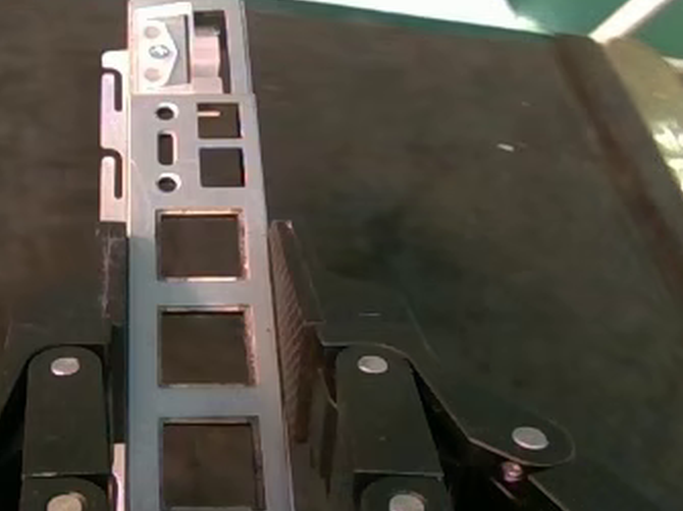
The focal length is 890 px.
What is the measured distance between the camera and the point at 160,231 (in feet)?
0.552

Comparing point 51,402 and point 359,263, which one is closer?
point 51,402

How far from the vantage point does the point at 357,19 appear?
1.056 ft

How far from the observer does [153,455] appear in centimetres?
14.6

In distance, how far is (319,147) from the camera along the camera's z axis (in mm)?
280

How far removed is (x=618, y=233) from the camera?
0.337 metres

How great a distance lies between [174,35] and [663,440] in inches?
7.83

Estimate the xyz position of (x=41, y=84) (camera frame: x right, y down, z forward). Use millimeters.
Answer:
(-82, -47, 233)

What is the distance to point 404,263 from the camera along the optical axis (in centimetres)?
27.6

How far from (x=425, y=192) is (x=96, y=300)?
174mm

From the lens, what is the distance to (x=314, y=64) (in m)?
0.298

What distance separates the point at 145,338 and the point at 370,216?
0.432ft

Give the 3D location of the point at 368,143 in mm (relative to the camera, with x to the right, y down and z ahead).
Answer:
(7, -36, 293)

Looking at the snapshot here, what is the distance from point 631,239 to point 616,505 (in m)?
0.246

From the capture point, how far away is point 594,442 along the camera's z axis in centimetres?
28.2

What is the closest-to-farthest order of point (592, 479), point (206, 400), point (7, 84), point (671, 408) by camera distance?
point (592, 479) < point (206, 400) < point (7, 84) < point (671, 408)

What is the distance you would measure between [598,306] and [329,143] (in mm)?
104

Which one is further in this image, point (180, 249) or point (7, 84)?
point (7, 84)

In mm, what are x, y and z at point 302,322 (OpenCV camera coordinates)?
(-6, 10, 137)

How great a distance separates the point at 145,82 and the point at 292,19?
0.128 metres

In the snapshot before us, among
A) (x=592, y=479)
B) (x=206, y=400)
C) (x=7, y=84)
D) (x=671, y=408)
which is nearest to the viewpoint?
(x=592, y=479)

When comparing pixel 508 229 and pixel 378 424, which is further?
pixel 508 229

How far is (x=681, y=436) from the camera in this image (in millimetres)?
303
